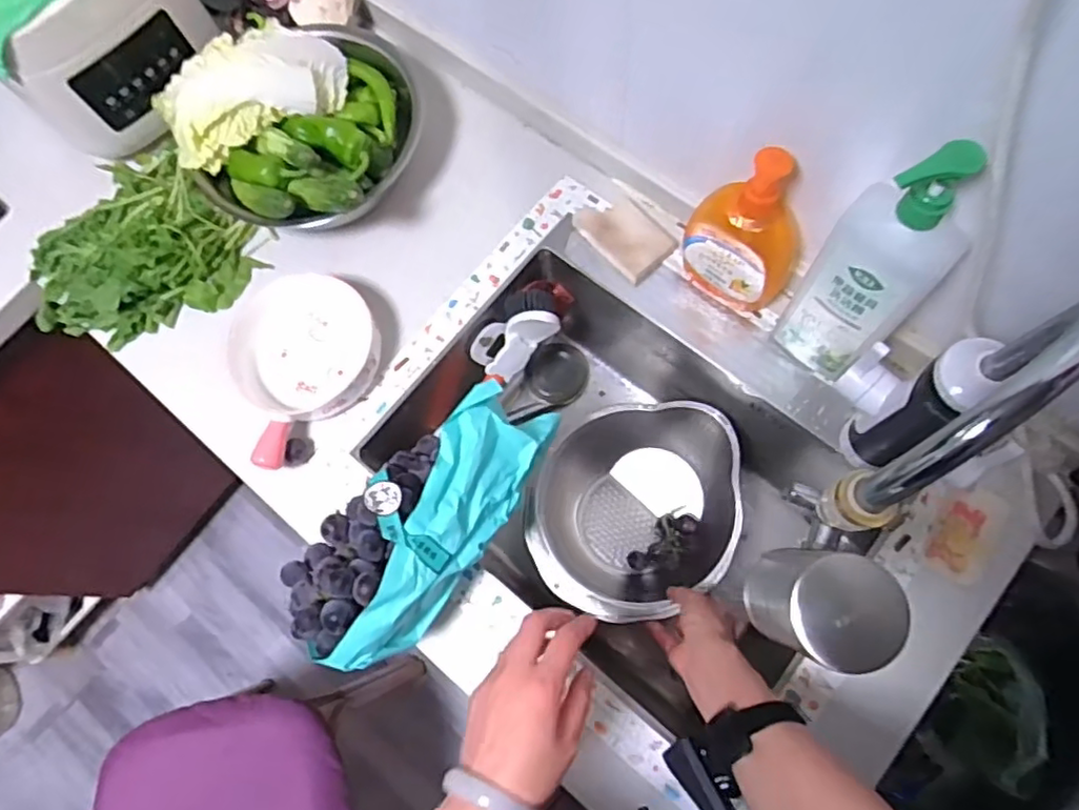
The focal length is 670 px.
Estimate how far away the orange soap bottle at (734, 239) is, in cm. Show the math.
Edge pixels: (758, 151), (757, 311)
True span: about 15.0 cm
Apparent span = sqrt((758 - 757)^2 + (311 - 151)^2) = 160 px
Depth = focal length * true span / apparent span = 670 * 15.0 / 160 = 62.8 cm
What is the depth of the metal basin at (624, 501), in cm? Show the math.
Edge pixels: (631, 403), (631, 623)
True span: about 25.2 cm
Apparent span = 623 - 403 = 220 px
Depth = focal length * true span / apparent span = 670 * 25.2 / 220 = 76.7 cm
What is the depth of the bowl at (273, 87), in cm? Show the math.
Edge pixels: (153, 107), (419, 107)
True span: about 29.5 cm
Apparent span = 419 - 153 = 266 px
Depth = focal length * true span / apparent span = 670 * 29.5 / 266 = 74.3 cm
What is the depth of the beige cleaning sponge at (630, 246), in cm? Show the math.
Edge pixels: (580, 209), (650, 274)
True span: about 10.4 cm
Apparent span = sqrt((650 - 580)^2 + (274 - 209)^2) = 96 px
Depth = focal length * true span / apparent span = 670 * 10.4 / 96 = 72.6 cm
